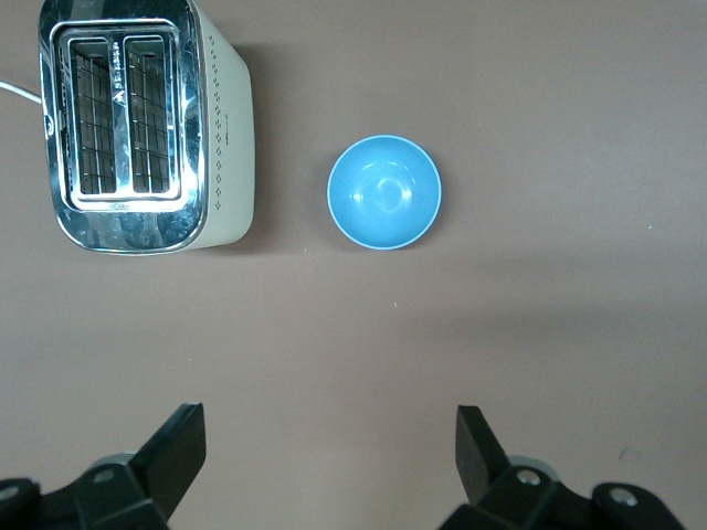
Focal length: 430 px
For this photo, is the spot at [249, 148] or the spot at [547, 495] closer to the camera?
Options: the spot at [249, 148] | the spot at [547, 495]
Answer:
the spot at [547, 495]
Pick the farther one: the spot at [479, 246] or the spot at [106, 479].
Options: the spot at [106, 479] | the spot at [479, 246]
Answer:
the spot at [479, 246]
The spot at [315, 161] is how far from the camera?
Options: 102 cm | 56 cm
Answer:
56 cm
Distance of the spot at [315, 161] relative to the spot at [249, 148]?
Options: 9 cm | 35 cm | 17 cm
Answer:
9 cm
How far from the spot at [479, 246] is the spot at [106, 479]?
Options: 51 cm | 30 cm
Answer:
51 cm
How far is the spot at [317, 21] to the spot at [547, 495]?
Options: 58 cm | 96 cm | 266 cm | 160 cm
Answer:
58 cm
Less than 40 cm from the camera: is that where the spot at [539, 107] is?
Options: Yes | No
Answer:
No
